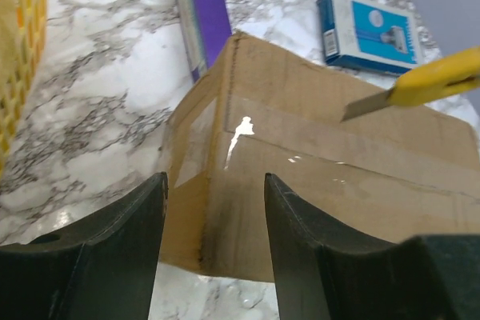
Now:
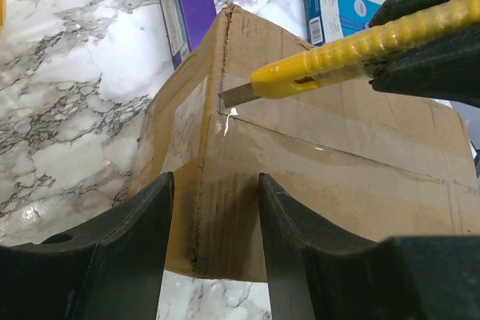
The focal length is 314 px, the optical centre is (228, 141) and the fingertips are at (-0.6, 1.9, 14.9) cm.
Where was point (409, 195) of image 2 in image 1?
[411, 206]
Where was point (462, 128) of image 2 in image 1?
[472, 140]
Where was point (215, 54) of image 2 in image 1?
[223, 78]
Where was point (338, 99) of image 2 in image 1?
[340, 115]
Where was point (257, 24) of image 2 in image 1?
[262, 48]
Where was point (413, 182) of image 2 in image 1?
[415, 192]
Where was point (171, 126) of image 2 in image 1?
[187, 139]
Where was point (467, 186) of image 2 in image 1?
[475, 197]
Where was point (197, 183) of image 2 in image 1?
[204, 193]
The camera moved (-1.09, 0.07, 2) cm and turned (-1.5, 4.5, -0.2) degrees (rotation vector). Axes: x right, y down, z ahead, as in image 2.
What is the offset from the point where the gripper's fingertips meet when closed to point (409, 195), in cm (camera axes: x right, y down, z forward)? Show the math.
In image 1: (411, 206)
Lens distortion: small
Without the rotation = (411, 206) rotated by (1.5, -4.5, 0.2) degrees = (378, 196)
Shift in x = 378 − 409 = -31 px
Pixels from centre = 378 − 228 = 150 px
Depth = (focal length × move right − pixels from centre × move ahead) ÷ shift = (314 × (-1.09) − 150 × 2) ÷ (-31) = (-342.26 − 300) ÷ (-31) = -642.26 ÷ (-31) = 20.7 cm
Right of the camera = (x − centre x) × depth ÷ focal length = (409 − 228) × 20.7 ÷ 314 = 11.9 cm
Down from the camera = (y − centre y) × depth ÷ focal length = (195 − 141) × 20.7 ÷ 314 = 3.6 cm
From the fingertips = (right, down, depth) − fingertips = (11.9, 3.6, 20.7) − (-0.6, 1.9, 14.9) = (12.5, 1.7, 5.8) cm
Between the fingers? no
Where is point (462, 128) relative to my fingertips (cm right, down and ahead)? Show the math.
In image 1: (472, 140)
Lens distortion: small
Without the rotation = (472, 140) rotated by (1.5, -4.5, 0.2) degrees = (435, 133)
Shift in x = 435 − 462 = -27 px
Pixels from centre = 435 − 228 = 207 px
Depth = (focal length × move right − pixels from centre × move ahead) ÷ shift = (314 × (-1.09) − 207 × 2) ÷ (-27) = (-342.26 − 414) ÷ (-27) = -756.26 ÷ (-27) = 28.0 cm
Right of the camera ≈ 21.1 cm
Down from the camera ≈ -1.2 cm
From the fingertips = (right, down, depth) − fingertips = (21.1, -1.2, 28.0) − (-0.6, 1.9, 14.9) = (21.7, -3.1, 13.1) cm
Between the fingers? no
